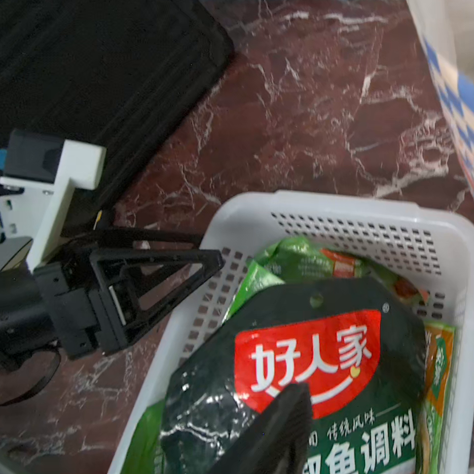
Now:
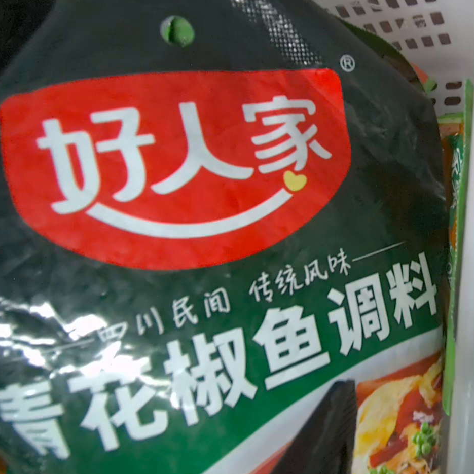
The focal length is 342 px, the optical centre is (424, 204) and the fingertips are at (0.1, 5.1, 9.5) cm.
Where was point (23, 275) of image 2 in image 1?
[229, 422]
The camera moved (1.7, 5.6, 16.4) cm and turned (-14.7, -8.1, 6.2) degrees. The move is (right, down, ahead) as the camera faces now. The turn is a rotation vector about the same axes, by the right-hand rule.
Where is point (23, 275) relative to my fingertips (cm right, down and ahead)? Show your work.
In image 1: (229, 422)
Lens distortion: small
Without the rotation = (229, 422) rotated by (14.7, 8.1, -6.2) degrees = (322, 319)
Shift in x = 322 − 23 = 299 px
Pixels from centre = 322 − 424 = -102 px
Depth = (focal length × move right − pixels from centre × move ahead) ÷ shift = (342 × 1.7 − (-102) × 16.4) ÷ 299 = (581.4 − (-1672.8)) ÷ 299 = 2254.2 ÷ 299 = 7.5 cm
Right of the camera = (x − centre x) × depth ÷ focal length = (23 − 424) × 7.5 ÷ 342 = -8.8 cm
Down from the camera = (y − centre y) × depth ÷ focal length = (275 − 204) × 7.5 ÷ 342 = 1.6 cm
From the fingertips = (right, down, depth) − fingertips = (-8.8, 1.6, 7.5) − (0.1, 5.1, 9.5) = (-8.9, -3.5, -2.0) cm
Between the fingers? no
